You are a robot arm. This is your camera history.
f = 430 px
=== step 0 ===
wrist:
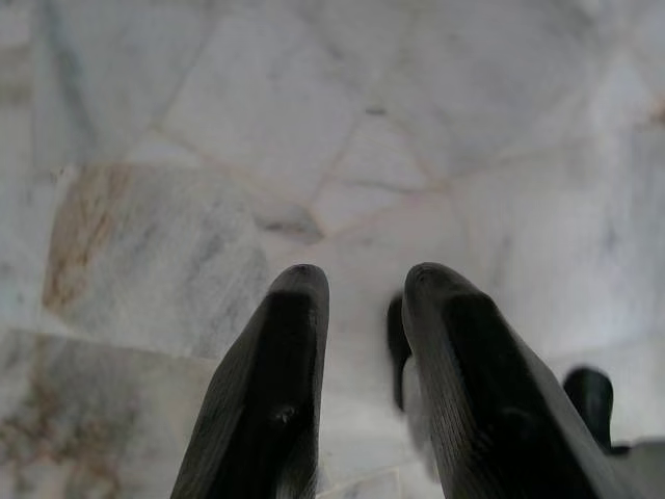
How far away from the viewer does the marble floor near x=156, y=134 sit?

30.8 inches.

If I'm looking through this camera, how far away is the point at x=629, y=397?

25.2 inches.

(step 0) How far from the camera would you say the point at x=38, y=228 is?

30.8 inches.

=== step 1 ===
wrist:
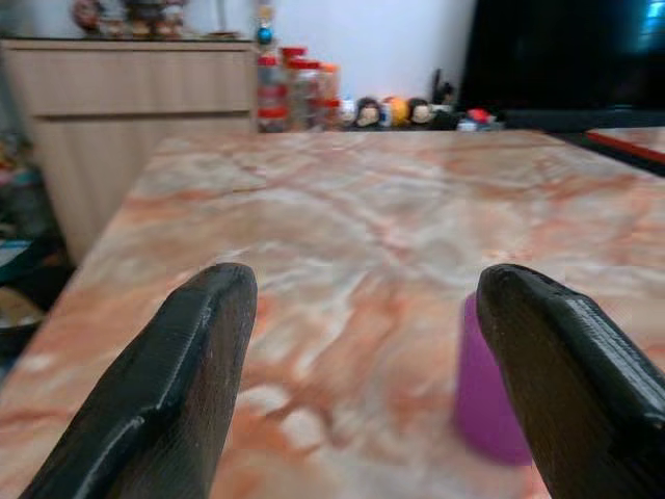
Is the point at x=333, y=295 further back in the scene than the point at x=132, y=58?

No.

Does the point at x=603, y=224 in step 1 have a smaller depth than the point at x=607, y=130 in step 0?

Yes.

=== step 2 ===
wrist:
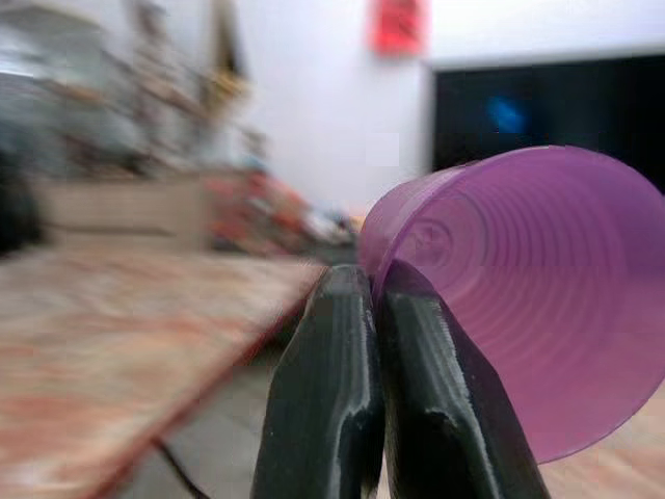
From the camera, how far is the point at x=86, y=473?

14.7 inches.

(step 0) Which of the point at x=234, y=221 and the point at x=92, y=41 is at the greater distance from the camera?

The point at x=92, y=41.

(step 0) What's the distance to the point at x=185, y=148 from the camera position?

29.9 inches.

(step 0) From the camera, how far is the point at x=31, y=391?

29.4 inches.

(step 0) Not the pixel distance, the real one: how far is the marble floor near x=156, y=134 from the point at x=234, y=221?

9.5 inches.

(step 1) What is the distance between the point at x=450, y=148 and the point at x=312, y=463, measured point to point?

29.9 inches.

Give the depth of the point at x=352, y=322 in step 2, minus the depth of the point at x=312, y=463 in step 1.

-6.6 inches.

